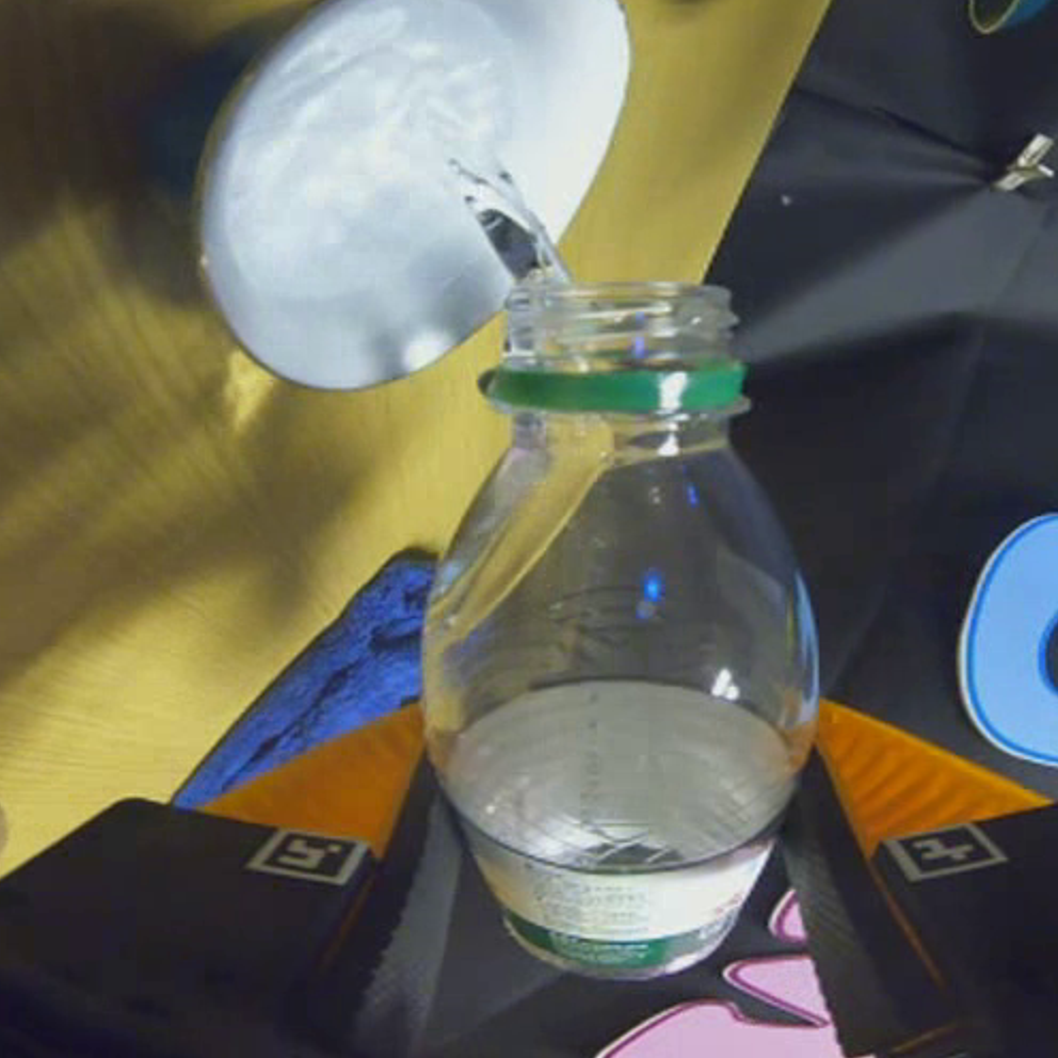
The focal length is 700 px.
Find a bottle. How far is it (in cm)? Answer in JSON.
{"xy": [619, 615], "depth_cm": 9.2}
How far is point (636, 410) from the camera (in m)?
0.088
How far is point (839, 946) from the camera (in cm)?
7.5
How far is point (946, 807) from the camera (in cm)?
8.9
